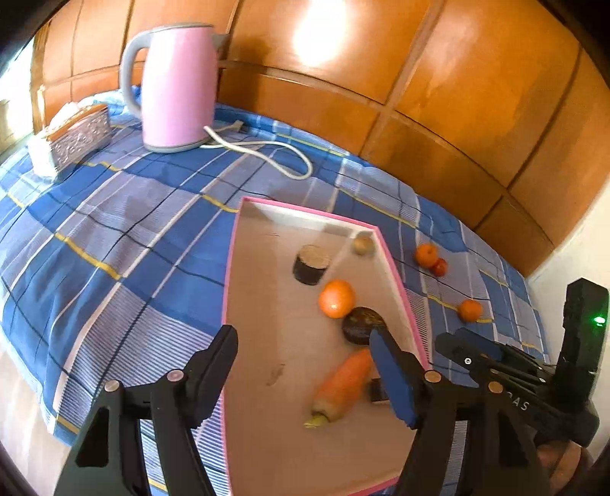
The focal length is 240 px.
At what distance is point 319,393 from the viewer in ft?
0.510

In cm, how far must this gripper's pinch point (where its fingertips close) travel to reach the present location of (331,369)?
8.7

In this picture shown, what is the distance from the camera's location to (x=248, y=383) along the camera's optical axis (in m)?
0.162

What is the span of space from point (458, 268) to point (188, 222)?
0.457 metres

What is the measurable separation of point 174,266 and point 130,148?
12.17 inches

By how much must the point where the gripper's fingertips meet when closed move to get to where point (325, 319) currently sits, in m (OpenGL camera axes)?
(0.022, -0.017, -0.094)

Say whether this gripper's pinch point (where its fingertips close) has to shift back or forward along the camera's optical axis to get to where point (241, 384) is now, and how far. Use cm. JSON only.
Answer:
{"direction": "forward", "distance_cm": 3.0}

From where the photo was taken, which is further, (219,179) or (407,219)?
(407,219)

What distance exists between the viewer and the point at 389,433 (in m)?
0.165

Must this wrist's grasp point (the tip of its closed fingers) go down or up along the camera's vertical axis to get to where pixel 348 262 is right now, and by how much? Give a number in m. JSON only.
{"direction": "up", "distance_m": 0.038}

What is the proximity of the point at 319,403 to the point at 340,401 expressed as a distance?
0.015 metres

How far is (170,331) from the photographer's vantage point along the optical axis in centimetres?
17.1

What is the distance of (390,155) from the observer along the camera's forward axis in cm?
45.9

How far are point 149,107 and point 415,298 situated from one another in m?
0.510

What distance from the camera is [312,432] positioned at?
0.501 ft

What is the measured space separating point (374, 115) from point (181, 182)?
1.304 feet

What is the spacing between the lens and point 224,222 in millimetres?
267

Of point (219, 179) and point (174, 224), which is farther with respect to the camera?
point (219, 179)

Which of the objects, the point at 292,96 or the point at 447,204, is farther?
the point at 447,204

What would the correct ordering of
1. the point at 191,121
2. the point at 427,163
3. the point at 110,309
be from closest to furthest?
the point at 110,309 < the point at 191,121 < the point at 427,163

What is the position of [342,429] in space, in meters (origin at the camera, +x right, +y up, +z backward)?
(0.033, -0.137, -0.160)

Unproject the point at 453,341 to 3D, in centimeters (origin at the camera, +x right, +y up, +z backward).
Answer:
(12.1, -6.0, -15.3)

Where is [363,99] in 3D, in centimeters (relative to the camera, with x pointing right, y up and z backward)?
(12.6, 34.4, -38.5)

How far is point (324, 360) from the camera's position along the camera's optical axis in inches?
7.74

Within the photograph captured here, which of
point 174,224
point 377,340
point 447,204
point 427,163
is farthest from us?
point 447,204

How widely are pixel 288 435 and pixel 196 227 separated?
23.1cm

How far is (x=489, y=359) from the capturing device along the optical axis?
0.380ft
